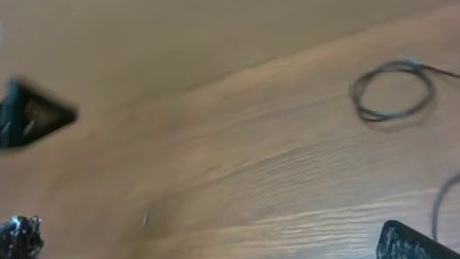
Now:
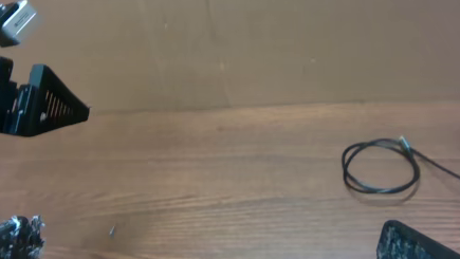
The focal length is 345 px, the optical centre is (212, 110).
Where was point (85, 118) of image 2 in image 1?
[77, 120]
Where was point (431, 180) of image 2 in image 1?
[447, 90]
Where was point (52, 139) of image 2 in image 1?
[70, 150]
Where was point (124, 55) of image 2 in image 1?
[113, 51]
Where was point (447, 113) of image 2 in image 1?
[451, 18]
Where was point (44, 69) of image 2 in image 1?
[19, 81]
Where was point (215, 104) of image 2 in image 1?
[214, 74]
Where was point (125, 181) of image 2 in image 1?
[147, 171]
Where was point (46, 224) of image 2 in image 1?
[84, 230]
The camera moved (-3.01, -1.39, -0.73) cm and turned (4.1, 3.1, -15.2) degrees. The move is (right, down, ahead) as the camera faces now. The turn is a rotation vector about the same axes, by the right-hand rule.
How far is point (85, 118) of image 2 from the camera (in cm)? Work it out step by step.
Match in image 1: (77, 120)
Lens distortion: small
Corrected for the turn = (77, 120) rotated by (-4.1, -3.1, 15.2) degrees = (54, 106)
Shift in x = 54 - 85 = -31 px
Pixels from centre = 54 - 212 = -158 px
Depth = (focal length × move right - pixels from centre × move ahead) / shift = (345 × (-3.01) - (-158) × (-0.73)) / (-31) = (-1038.45 - 115.34) / (-31) = -1153.79 / (-31) = 37.2 cm
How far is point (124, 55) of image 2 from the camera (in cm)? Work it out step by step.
Match in image 1: (113, 51)
Lens distortion: small
Corrected for the turn = (113, 51) rotated by (-4.1, -3.1, 15.2) degrees = (110, 49)
Shift in x = 110 - 124 = -14 px
Pixels from centre = 110 - 212 = -102 px
Depth = (focal length × move right - pixels from centre × move ahead) / shift = (345 × (-3.01) - (-102) × (-0.73)) / (-14) = (-1038.45 - 74.46) / (-14) = -1112.91 / (-14) = 79.5 cm
